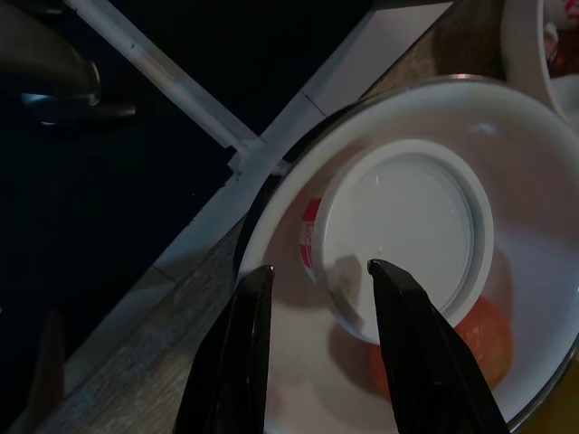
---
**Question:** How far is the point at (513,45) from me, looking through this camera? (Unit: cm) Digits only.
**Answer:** 16.6

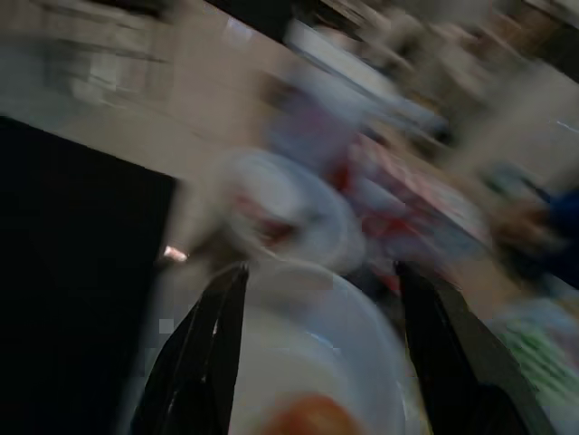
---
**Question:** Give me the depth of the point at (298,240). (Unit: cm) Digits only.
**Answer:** 32.1

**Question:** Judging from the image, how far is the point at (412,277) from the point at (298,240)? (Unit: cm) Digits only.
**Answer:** 22.9

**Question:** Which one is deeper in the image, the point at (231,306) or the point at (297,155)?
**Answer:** point at (297,155)

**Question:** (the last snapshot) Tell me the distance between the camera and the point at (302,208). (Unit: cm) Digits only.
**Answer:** 35.7

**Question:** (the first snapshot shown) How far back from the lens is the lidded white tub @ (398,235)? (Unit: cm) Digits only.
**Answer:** 12.7

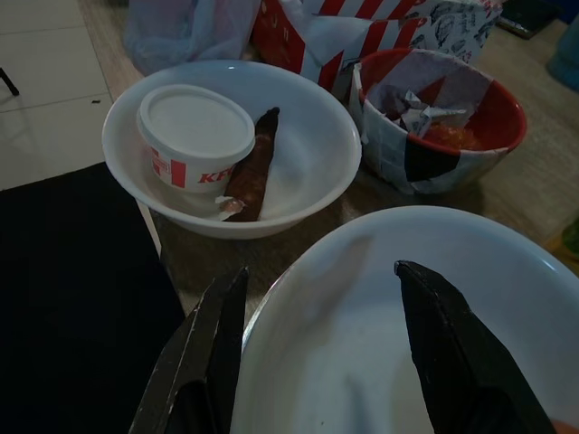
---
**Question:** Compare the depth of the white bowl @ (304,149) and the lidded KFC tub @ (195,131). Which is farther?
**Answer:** white bowl

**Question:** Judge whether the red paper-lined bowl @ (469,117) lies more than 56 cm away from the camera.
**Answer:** no

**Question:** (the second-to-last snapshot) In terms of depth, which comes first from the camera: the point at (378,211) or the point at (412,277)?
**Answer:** point at (412,277)

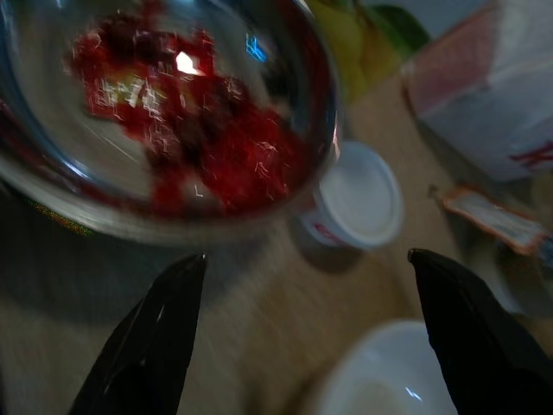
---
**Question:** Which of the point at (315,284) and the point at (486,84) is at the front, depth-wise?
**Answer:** point at (315,284)

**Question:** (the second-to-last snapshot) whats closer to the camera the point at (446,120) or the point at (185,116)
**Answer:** point at (185,116)

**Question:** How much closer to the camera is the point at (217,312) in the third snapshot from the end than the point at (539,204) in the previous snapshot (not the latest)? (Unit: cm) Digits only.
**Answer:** 19.8

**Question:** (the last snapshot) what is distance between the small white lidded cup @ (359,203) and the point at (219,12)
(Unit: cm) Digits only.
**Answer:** 14.3

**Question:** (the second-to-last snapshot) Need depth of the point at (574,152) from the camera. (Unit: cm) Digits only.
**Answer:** 32.4

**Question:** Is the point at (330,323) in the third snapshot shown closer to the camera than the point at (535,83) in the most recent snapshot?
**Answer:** yes

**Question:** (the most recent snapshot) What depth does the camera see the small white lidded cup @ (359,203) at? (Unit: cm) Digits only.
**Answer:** 22.0

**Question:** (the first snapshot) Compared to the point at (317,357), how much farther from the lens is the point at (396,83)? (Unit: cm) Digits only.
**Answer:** 2.4

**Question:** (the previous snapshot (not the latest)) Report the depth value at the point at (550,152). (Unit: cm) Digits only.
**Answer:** 31.8

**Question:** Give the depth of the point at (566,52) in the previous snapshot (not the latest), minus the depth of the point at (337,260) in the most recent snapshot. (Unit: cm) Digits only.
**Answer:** 15.9

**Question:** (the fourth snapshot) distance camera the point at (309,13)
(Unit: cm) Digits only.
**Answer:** 19.4

